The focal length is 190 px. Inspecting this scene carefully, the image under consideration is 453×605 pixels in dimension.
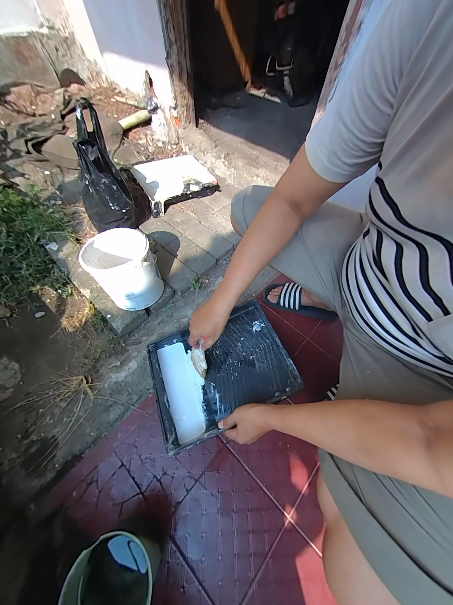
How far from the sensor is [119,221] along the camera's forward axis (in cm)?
76.4

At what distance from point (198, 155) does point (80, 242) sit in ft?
2.652

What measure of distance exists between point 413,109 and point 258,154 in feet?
3.601

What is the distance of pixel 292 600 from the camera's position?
39.1 cm

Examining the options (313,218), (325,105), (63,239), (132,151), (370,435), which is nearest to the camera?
(370,435)

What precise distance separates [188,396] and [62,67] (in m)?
2.838

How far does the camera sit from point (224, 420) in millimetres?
445

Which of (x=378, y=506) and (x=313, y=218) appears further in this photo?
(x=313, y=218)

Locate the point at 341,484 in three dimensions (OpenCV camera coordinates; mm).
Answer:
(160, 253, 270)

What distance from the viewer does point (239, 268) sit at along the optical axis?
37.3 centimetres

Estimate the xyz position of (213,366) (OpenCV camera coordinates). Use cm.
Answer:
(-3.7, 18.1, 55.4)

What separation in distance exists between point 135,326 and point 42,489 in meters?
0.430

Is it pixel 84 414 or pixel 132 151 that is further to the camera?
pixel 132 151

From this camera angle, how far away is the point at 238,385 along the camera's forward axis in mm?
521

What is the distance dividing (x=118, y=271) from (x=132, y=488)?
531 mm

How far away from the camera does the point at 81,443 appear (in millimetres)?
499

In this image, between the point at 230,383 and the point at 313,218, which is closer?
the point at 313,218

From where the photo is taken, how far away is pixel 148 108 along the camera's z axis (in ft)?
3.808

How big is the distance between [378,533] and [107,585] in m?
0.508

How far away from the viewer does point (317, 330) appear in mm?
692

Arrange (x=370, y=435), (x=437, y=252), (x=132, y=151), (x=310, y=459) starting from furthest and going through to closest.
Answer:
(x=132, y=151) → (x=310, y=459) → (x=370, y=435) → (x=437, y=252)

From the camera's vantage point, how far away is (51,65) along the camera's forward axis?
1.588 meters

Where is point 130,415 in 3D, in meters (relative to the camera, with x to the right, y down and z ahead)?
(-0.265, 0.310, 0.536)
